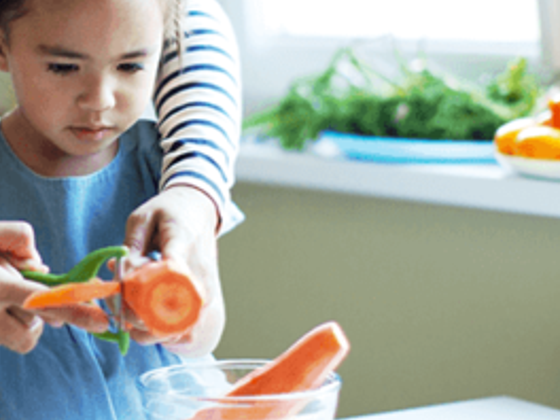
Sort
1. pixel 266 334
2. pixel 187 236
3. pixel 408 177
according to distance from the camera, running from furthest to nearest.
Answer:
1. pixel 266 334
2. pixel 408 177
3. pixel 187 236

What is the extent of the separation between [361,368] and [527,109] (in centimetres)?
40

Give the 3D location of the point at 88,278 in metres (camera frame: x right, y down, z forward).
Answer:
(-0.14, 0.05, 1.01)

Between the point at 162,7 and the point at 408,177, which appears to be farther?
the point at 408,177

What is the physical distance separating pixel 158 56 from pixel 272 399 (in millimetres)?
351

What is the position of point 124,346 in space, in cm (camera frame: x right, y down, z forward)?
(-12, 10, 102)

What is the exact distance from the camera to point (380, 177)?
173cm

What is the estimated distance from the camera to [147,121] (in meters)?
1.37

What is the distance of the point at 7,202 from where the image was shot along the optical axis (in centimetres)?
130

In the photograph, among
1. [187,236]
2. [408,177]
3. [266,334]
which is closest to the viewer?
[187,236]

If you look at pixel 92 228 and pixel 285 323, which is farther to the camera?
pixel 285 323

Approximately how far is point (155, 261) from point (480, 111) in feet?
2.67

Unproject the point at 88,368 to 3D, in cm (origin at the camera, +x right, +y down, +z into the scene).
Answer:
(-18, 15, 127)

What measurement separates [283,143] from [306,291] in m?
0.21

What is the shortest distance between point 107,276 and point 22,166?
15 centimetres

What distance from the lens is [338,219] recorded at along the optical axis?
74.2 inches

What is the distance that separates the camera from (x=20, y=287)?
0.99 metres

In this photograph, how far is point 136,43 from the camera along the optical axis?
3.84 ft

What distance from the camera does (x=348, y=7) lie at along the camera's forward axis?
2153 millimetres

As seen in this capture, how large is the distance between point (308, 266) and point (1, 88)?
0.67 meters

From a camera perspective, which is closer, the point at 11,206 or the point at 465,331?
the point at 11,206

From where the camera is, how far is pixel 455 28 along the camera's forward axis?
2027mm

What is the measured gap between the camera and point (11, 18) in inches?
47.2
